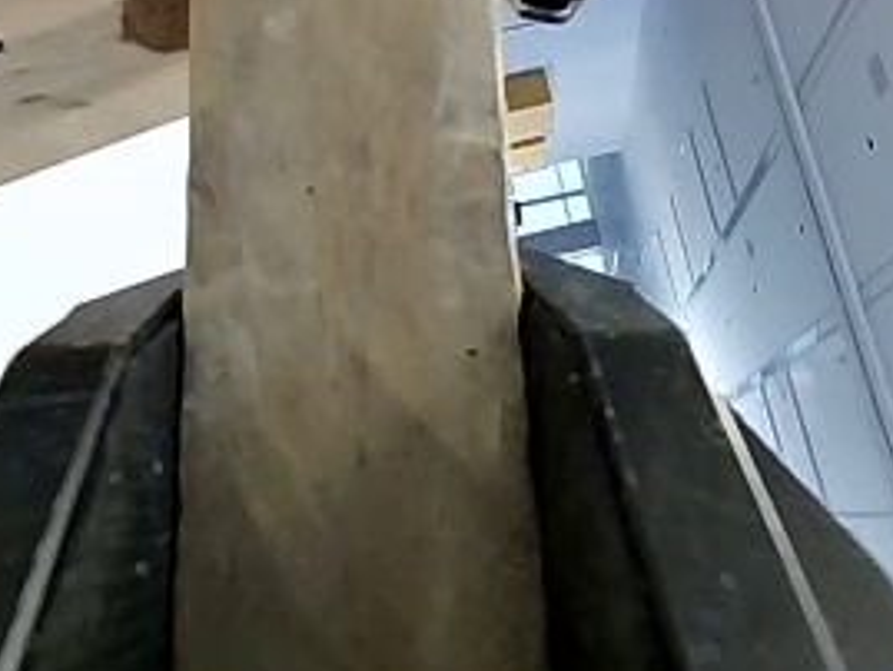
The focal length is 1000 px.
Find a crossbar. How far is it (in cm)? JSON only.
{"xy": [350, 151], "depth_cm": 8.8}
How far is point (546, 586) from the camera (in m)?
0.074
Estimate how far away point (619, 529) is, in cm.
5.8
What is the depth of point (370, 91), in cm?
9.0
